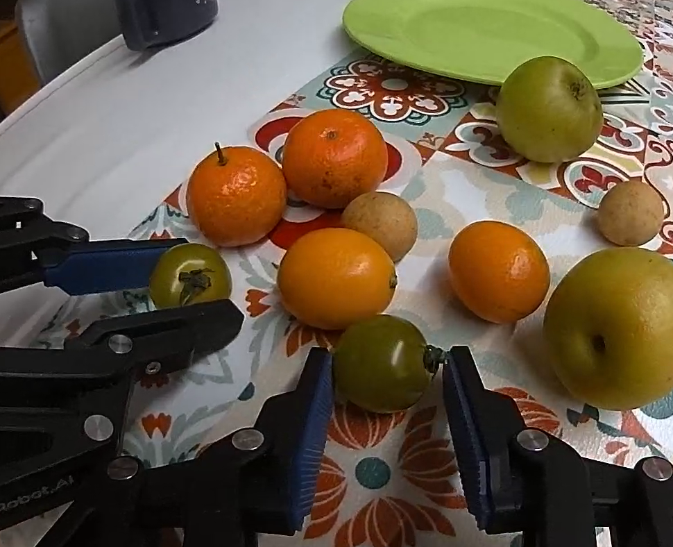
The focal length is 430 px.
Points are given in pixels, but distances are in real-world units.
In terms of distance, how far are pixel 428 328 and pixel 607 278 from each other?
6.2cm

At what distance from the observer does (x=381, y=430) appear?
122 millimetres

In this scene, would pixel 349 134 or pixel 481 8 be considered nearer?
pixel 349 134

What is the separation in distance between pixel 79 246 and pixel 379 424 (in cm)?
11.3

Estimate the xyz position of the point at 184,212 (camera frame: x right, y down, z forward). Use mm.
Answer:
(-71, -27, 189)

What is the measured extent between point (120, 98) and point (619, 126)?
1.112 ft

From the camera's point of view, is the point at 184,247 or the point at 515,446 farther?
the point at 184,247

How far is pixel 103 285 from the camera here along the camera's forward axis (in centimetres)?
13.7

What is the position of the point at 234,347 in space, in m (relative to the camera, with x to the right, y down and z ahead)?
(-0.036, 0.026, 0.145)

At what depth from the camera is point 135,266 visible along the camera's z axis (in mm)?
142

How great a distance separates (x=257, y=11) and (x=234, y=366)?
34.8cm

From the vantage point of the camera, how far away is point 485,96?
21.8cm

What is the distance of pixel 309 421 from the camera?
85 mm

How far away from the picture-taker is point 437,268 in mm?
153

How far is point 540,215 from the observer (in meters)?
0.16

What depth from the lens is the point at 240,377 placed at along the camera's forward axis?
13.8 cm

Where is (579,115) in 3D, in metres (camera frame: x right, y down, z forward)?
(0.098, -0.064, 0.145)

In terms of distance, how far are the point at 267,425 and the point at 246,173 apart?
0.316 feet

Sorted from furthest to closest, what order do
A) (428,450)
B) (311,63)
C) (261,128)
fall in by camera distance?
(311,63)
(261,128)
(428,450)

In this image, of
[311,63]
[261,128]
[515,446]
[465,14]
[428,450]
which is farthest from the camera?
[465,14]

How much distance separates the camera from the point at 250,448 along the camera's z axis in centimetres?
7.4

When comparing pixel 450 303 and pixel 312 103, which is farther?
pixel 312 103

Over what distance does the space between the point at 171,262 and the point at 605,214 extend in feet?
0.53
